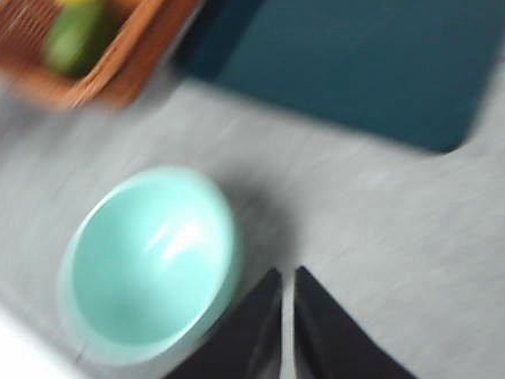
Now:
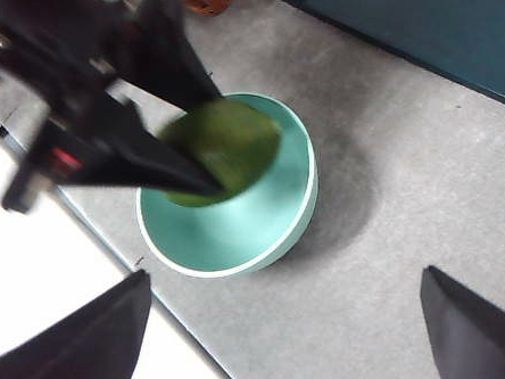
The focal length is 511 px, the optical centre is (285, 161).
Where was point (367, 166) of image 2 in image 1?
[287, 222]
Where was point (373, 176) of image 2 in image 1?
[293, 230]
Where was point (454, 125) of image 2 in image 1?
[357, 171]
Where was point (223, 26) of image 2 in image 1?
[137, 113]
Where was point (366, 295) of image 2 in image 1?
hidden
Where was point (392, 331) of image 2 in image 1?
hidden
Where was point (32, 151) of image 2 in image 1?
moved
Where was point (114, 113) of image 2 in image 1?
moved
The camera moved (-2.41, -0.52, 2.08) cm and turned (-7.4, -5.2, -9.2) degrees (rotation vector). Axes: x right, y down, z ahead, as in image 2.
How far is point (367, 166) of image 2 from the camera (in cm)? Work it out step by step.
Same point in image 1: (287, 222)
Lens distortion: small
Corrected for the turn = (287, 222) rotated by (7.4, 5.2, 9.2) degrees = (329, 159)
Shift in x = 329 − 367 = -38 px
Pixels from centre = 329 − 285 = 44 px
Depth = (focal length × move right − pixels from centre × move ahead) / shift = (511 × (-2.41) − 44 × 2.08) / (-38) = (-1231.51 − 91.52) / (-38) = -1323.03 / (-38) = 34.8 cm
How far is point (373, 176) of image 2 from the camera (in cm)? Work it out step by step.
Same point in image 1: (293, 230)
Lens distortion: small
Corrected for the turn = (293, 230) rotated by (7.4, 5.2, 9.2) degrees = (333, 168)
Shift in x = 333 − 373 = -40 px
Pixels from centre = 333 − 285 = 48 px
Depth = (focal length × move right − pixels from centre × move ahead) / shift = (511 × (-2.41) − 48 × 2.08) / (-40) = (-1231.51 − 99.84) / (-40) = -1331.35 / (-40) = 33.3 cm
